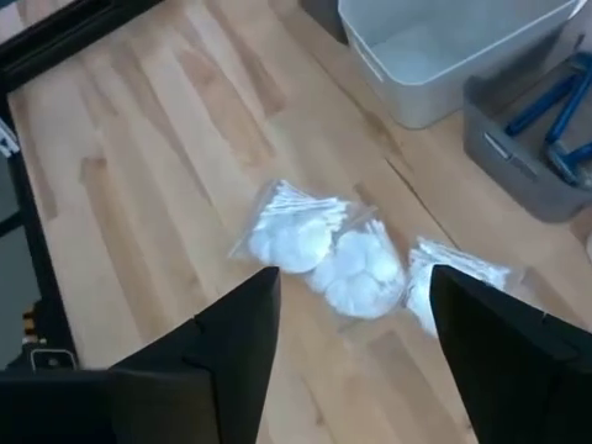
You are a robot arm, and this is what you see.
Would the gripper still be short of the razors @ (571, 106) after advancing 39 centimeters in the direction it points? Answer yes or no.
no
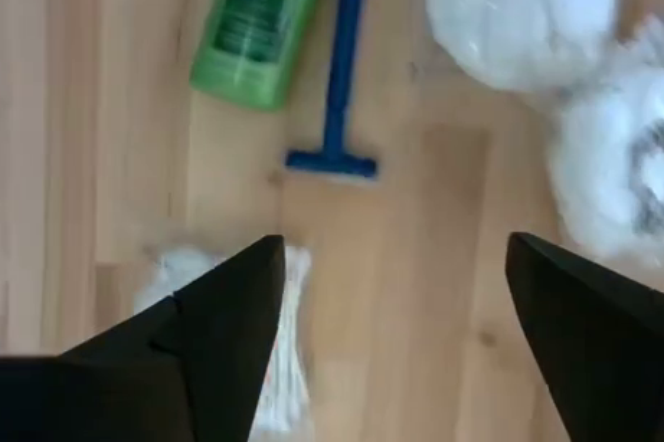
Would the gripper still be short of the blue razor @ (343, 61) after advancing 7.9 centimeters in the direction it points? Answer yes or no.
yes
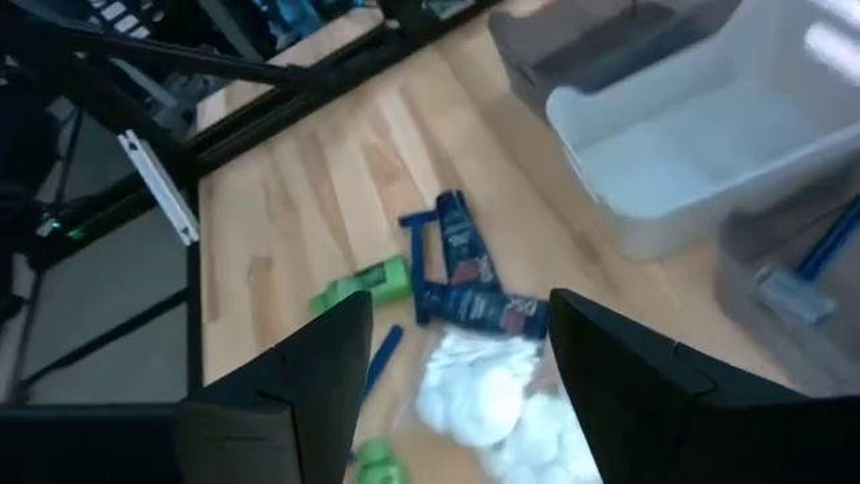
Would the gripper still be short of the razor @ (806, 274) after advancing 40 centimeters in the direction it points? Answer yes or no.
no
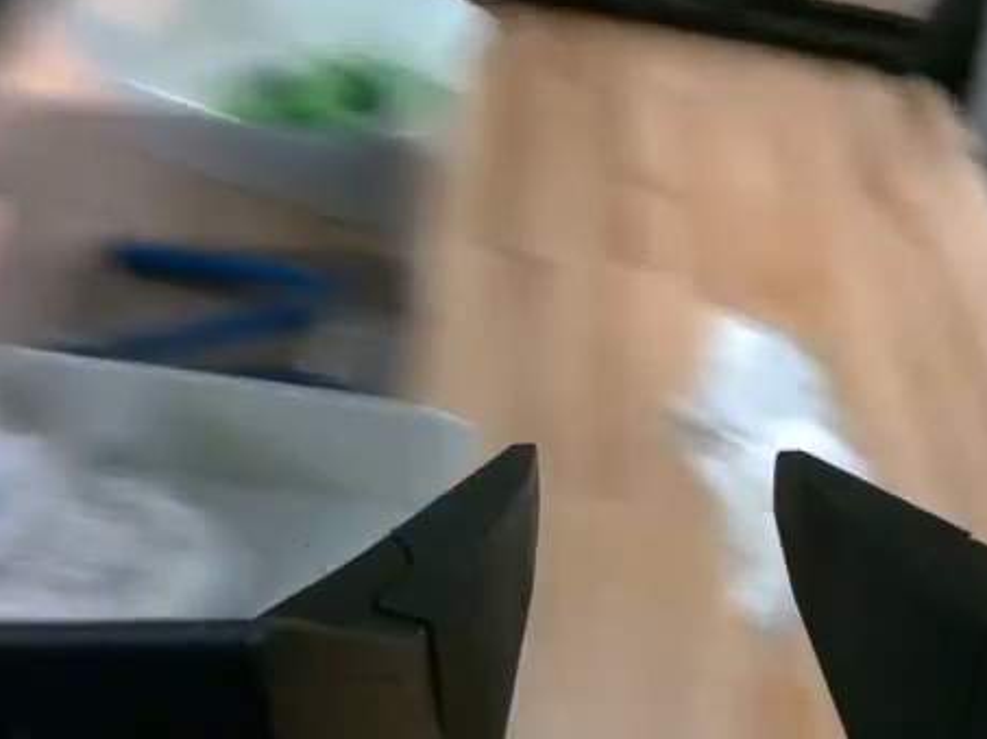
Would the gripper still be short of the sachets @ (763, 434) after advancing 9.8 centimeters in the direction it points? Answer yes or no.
yes
